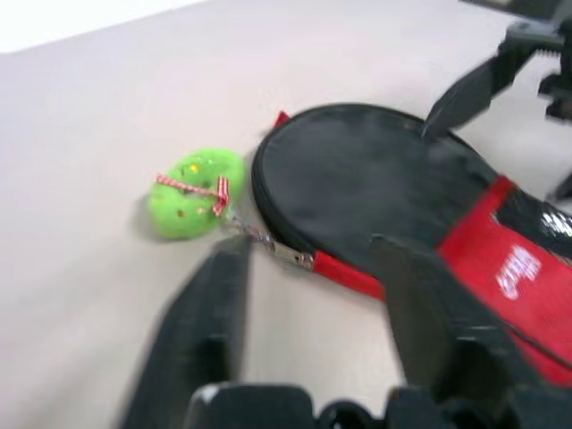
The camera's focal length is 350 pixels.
[INFO] deeper object, the surface at (448, 327) vs the surface at (4, 256): surface at (4, 256)
[INFO] depth to the surface at (90, 368) (inches): 7
[INFO] farther from lens, the surface at (122, 361) or the surface at (523, 185): surface at (523, 185)
[INFO] distance camera to the surface at (477, 276) (inches): 8
[INFO] the surface at (525, 228) depth value (inches): 9
